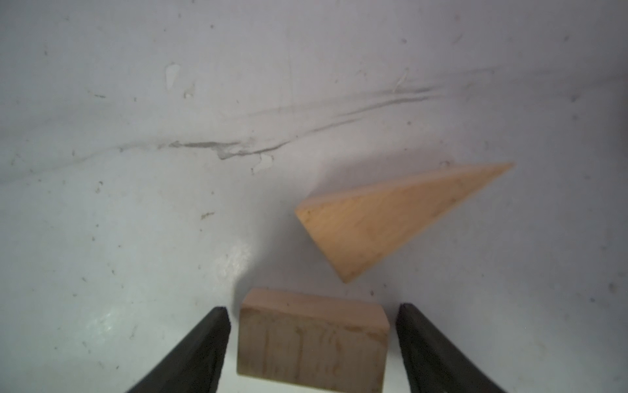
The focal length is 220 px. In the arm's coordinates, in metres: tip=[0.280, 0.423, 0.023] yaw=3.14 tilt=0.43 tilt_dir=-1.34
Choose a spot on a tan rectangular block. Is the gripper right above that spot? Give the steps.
Tan rectangular block: pixel (315, 341)
Where the gripper would land: (311, 318)
Gap right in the image: about 0.002 m
Gap up in the image: about -0.004 m
Image right, in the arm's axes = (cos(yaw), sin(yaw)) = (cos(3.14), sin(3.14)) = (-1.000, 0.002)
Image up, in the arm's axes = (-sin(yaw), cos(yaw)) = (-0.002, -1.000)
Move = gap right * image right + gap up * image up = 0.002 * (-1.000, 0.002) + (-0.004) * (-0.002, -1.000) = (-0.002, 0.004) m
Target = tip + move = (0.280, 0.423) + (-0.002, 0.004) = (0.278, 0.427) m
Length of the move = sqrt((-0.002)^2 + 0.004^2) = 0.004 m
Lined up (within 0.02 m)? 0.004 < 0.02, so yes
